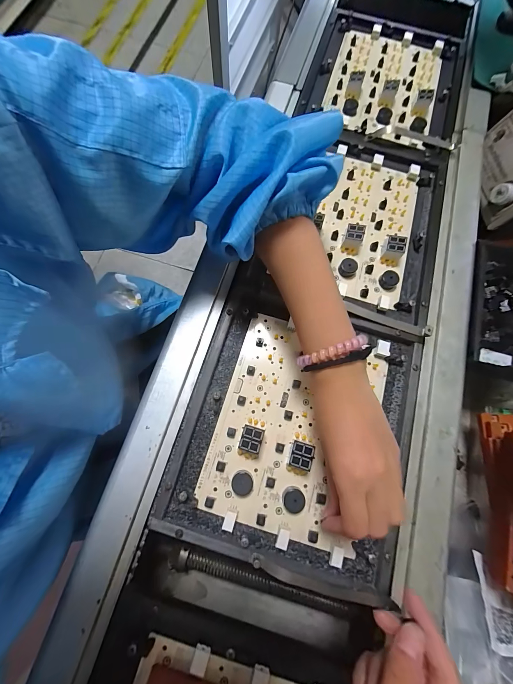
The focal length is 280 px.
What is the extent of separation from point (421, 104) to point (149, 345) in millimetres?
565

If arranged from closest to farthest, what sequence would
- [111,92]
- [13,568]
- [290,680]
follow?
[111,92], [13,568], [290,680]

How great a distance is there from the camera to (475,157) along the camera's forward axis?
1.340ft

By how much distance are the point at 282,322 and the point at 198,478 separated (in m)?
0.192

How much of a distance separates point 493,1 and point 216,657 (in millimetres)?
1026

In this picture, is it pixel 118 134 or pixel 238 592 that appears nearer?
pixel 118 134

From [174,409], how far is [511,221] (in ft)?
1.941

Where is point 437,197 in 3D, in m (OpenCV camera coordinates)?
(0.253, -0.202, 0.389)

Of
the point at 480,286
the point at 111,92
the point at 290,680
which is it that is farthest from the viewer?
the point at 480,286

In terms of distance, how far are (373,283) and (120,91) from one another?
0.306 metres

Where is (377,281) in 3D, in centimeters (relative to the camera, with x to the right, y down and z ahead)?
(15.3, -7.6, 35.5)

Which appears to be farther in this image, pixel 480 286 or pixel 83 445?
pixel 480 286

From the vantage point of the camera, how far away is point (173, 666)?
0.825 ft

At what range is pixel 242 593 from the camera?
0.356 metres

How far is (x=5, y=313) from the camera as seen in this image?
0.173 m

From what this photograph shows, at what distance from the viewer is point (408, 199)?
391 mm

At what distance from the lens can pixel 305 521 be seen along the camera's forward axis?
0.931 feet

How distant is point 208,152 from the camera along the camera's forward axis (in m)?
0.216

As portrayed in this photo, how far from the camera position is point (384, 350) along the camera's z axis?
32.4 centimetres

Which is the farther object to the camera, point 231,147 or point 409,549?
point 409,549

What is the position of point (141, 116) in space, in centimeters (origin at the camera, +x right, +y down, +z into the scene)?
(-7.5, -14.8, 18.5)

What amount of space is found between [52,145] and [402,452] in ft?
1.244

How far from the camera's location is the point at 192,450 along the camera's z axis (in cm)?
29.9
